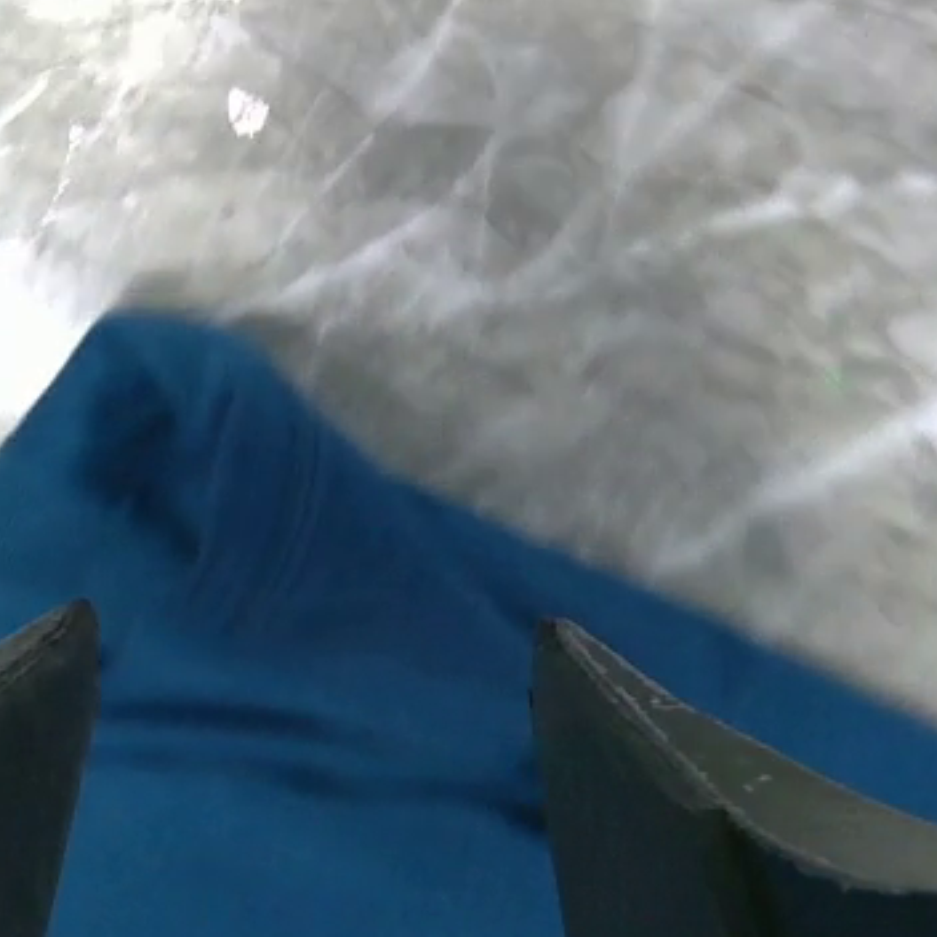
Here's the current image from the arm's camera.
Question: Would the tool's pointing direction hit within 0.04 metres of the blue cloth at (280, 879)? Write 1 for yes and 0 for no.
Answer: 0

